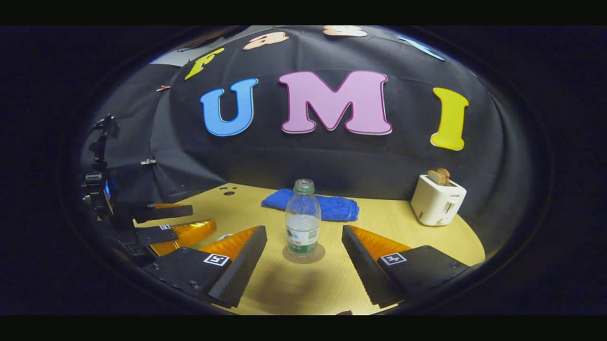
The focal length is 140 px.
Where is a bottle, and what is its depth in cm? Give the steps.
Location: (302, 210)
Edge pixels: (286, 218), (320, 218)
Span in the image = 320 - 286 = 34 px
Physical span ~ 5.6 cm
Distance from the camera = focal length * physical span / span in the image = 140 * 5.6 / 34 = 23.1 cm
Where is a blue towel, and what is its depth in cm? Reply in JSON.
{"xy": [338, 213], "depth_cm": 41.3}
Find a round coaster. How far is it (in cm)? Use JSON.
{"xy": [317, 256], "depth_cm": 27.5}
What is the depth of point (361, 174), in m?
0.523
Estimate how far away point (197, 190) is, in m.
0.685
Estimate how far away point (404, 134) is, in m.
0.386
